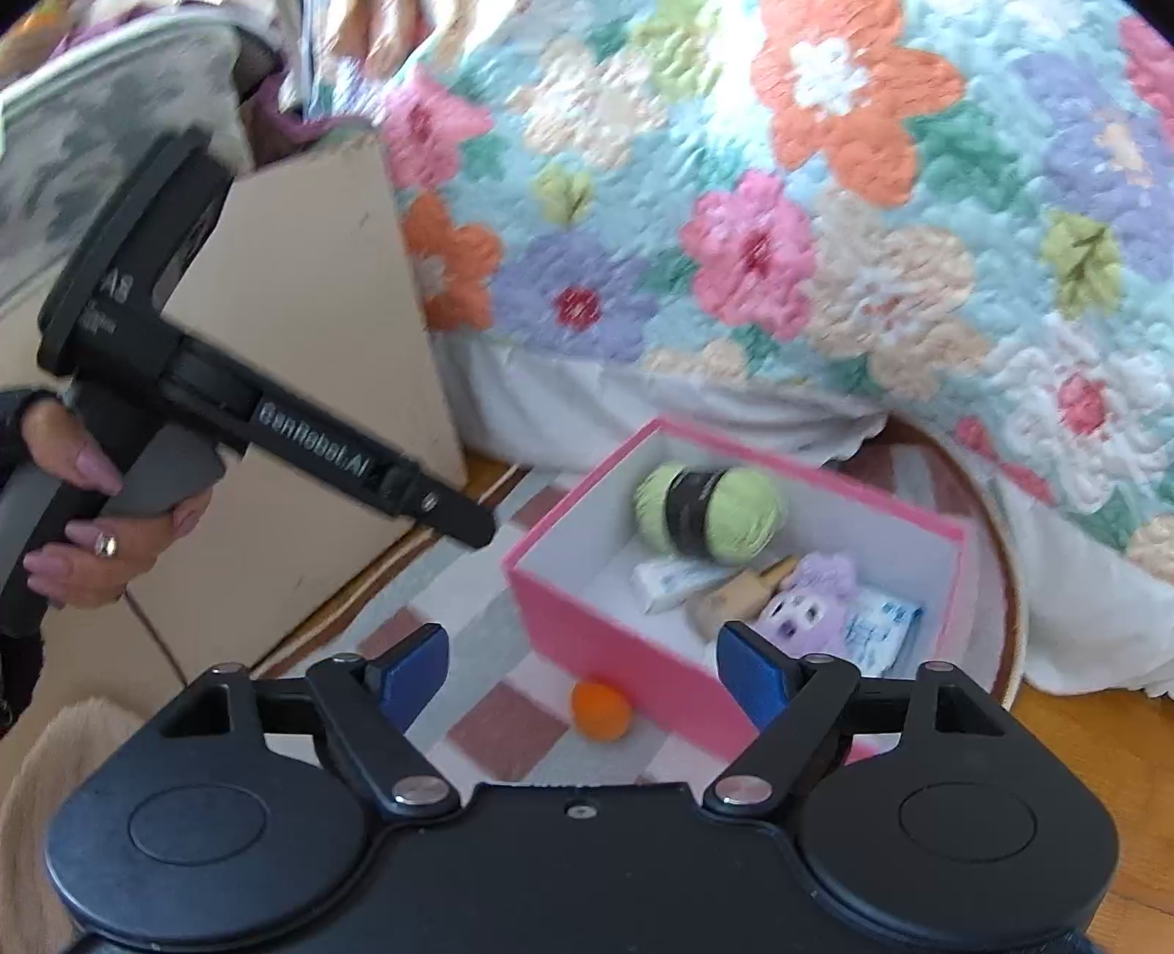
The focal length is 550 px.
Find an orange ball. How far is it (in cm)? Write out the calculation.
Pixel: (601, 713)
Edges: (572, 712), (632, 712)
Span in the image = 632 - 572 = 60 px
Physical span ~ 4.1 cm
Depth = focal length * physical span / span in the image = 550 * 4.1 / 60 = 37.6 cm
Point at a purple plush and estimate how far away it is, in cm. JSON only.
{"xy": [805, 621], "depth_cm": 37.1}
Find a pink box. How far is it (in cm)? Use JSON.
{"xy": [569, 571], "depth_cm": 44.0}
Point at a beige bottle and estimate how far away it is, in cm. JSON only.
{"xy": [743, 597], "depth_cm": 41.2}
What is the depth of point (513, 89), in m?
0.42
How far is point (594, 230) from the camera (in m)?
0.46
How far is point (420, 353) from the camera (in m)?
0.49
